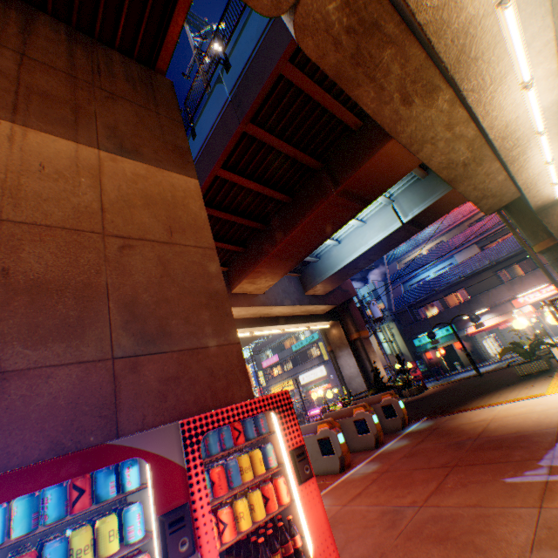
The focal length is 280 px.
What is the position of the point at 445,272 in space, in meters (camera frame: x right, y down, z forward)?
(16.65, -0.65, 27.83)

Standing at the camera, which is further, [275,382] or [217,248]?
[275,382]

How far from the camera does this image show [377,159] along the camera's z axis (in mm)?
8727

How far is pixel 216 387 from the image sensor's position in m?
3.24

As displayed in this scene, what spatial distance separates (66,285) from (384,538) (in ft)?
16.1

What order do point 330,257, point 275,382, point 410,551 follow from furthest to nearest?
point 275,382, point 330,257, point 410,551

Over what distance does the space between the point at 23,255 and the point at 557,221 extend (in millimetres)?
18064

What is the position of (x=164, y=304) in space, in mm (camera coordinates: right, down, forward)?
(-1381, 310, 3361)

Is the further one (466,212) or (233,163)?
(466,212)

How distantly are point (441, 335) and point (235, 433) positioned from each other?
1210 inches

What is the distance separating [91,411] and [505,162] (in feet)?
37.0

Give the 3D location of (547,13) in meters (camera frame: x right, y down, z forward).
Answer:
(4.46, -4.40, 4.62)

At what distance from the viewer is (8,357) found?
7.51 feet

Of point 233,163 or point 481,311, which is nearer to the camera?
point 233,163

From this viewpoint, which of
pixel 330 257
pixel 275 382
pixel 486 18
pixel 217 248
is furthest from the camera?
pixel 275 382

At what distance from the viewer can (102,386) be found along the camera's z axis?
2.58 meters

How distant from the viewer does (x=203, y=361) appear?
10.8 feet

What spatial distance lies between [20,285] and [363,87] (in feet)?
22.2

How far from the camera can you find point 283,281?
17.0 meters

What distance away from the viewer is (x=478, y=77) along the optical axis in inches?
209

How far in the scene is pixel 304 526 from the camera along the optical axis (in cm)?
227

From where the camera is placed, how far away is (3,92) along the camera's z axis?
3.48 meters

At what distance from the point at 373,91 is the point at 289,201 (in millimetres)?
5474
